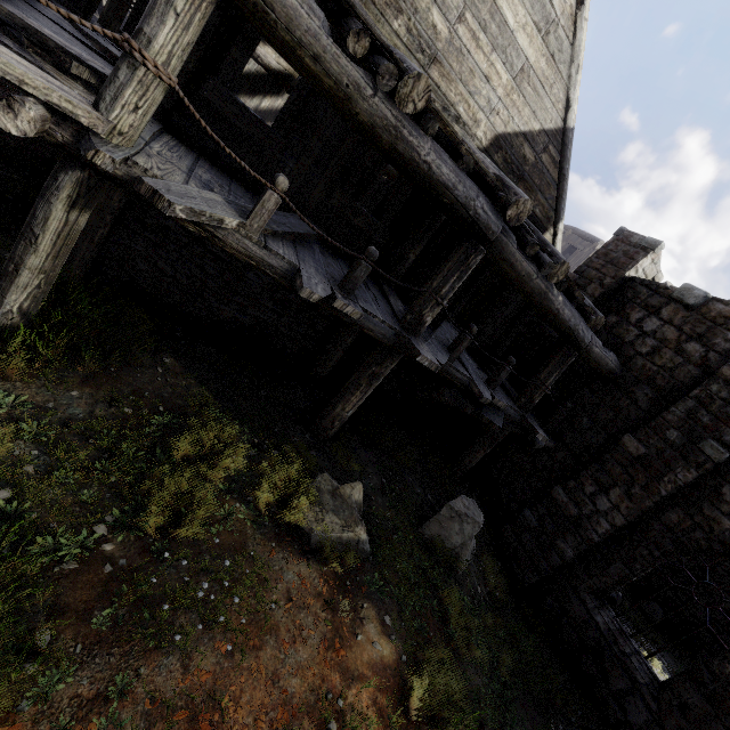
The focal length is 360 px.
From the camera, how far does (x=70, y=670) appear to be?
2.71 metres

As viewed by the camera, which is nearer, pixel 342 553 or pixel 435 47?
pixel 342 553

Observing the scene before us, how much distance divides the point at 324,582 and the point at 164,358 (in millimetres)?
4223

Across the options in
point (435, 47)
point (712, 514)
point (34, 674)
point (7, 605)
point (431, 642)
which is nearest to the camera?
point (34, 674)

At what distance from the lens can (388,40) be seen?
6.01m

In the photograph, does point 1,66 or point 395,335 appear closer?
point 1,66

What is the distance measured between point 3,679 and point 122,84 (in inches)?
193

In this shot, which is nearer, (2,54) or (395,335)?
(2,54)

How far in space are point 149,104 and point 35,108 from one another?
953mm

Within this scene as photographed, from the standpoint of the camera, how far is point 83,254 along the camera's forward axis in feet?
19.0

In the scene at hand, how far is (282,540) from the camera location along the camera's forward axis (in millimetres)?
4629

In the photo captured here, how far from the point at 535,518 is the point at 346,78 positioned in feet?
31.7

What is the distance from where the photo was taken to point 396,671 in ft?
13.9

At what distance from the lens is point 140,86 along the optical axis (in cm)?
352

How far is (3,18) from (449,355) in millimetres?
7500

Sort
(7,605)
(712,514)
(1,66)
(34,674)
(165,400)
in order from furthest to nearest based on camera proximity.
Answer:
(712,514), (165,400), (1,66), (7,605), (34,674)

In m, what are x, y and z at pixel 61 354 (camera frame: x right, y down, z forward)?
(-3.88, -0.14, 4.66)

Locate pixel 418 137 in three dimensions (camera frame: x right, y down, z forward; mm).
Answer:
(674, -2891, 4637)

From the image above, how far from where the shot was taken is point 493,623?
247 inches

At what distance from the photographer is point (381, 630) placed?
4.50 m

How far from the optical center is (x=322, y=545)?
481 cm

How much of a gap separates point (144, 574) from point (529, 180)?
31.1 ft

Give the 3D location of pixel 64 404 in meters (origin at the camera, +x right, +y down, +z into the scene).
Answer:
(-3.61, 0.47, 4.38)
